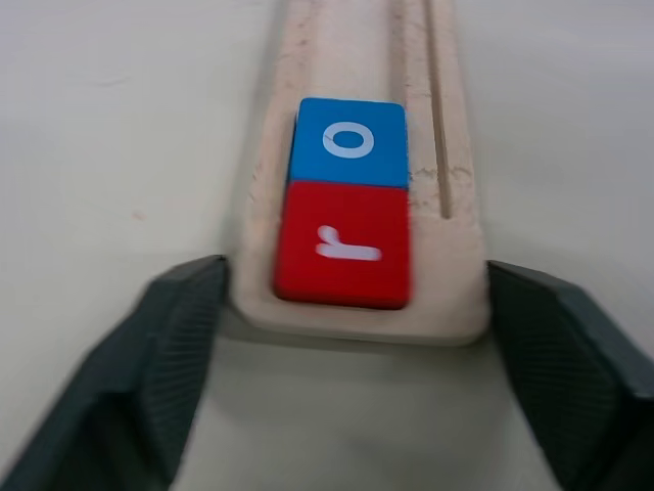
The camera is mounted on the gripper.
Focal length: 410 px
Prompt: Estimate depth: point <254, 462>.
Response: The depth is 8.1 cm.

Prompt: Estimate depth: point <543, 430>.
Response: The depth is 7.3 cm.

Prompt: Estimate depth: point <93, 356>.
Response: The depth is 6.3 cm.

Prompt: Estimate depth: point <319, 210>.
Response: The depth is 9.5 cm.

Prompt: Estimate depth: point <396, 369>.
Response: The depth is 9.3 cm.

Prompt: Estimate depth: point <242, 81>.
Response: The depth is 13.7 cm.

